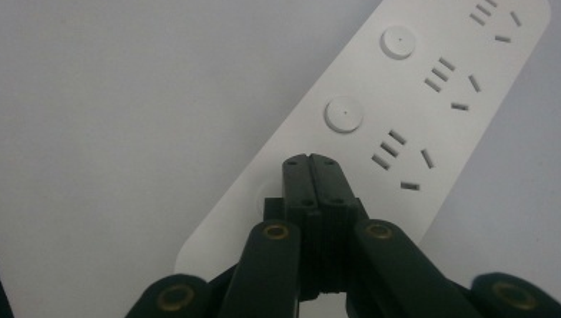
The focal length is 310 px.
### Is the point at (271,205) nearer to the point the photo was taken from than the power strip at (407,82)?
Yes

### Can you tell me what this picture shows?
A black robotic gripper is positioned over a white power strip with sockets and buttons, lying on a plain pale grey surface.

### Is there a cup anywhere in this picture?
No, there is no cup in view.

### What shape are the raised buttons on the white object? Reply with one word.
Round

